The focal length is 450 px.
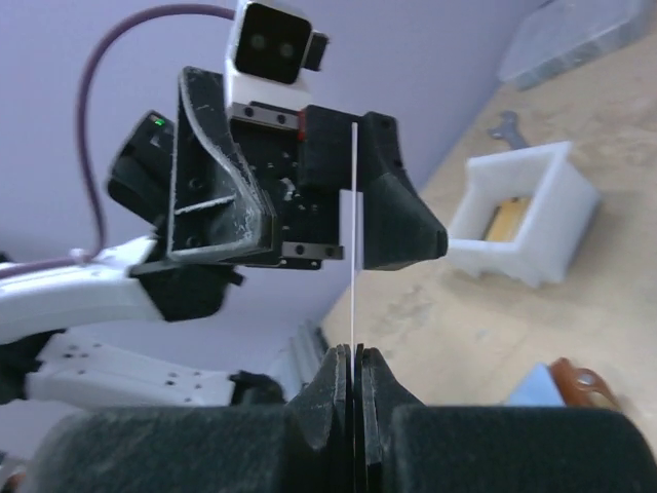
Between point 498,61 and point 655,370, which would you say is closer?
point 655,370

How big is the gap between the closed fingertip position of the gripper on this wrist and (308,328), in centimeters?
68.7

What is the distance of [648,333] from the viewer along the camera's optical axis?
31.8cm

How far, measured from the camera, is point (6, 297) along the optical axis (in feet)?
1.31

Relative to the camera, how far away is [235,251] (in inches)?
7.39

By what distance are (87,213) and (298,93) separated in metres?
0.55

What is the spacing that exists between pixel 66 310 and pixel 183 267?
0.14 metres

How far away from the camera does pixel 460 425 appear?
0.03m

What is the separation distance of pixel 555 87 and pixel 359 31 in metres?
0.31

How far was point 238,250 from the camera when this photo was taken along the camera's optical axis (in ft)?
0.61

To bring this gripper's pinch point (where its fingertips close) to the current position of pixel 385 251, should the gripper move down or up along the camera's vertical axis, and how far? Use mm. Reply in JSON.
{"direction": "up", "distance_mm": 26}

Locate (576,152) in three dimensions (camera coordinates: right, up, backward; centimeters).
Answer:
(28.8, 10.9, -49.5)

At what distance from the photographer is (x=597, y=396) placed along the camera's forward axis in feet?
1.02

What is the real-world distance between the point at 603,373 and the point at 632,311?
56 mm

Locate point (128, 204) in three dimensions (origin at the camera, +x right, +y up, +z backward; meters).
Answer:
(-0.145, 0.030, -0.336)

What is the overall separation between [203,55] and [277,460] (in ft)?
2.37

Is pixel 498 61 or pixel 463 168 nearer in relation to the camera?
pixel 463 168

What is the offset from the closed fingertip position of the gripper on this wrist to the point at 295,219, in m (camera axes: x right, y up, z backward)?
(-0.029, 0.045, -0.124)

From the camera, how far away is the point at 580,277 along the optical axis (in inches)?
15.64

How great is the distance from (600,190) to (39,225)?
0.77 m

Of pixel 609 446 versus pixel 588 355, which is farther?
pixel 588 355

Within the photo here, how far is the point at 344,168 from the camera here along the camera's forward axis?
0.912 feet

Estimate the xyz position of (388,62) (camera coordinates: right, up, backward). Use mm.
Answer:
(98, 298, -719)

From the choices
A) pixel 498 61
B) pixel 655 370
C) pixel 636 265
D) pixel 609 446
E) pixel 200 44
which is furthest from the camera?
pixel 498 61

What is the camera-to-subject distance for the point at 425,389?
486 millimetres

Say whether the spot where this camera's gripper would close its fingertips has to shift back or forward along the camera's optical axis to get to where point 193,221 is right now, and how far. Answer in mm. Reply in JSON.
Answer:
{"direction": "forward", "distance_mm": 82}

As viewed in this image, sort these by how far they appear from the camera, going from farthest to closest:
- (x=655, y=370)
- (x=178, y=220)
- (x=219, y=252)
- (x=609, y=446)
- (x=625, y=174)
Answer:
1. (x=625, y=174)
2. (x=655, y=370)
3. (x=178, y=220)
4. (x=219, y=252)
5. (x=609, y=446)
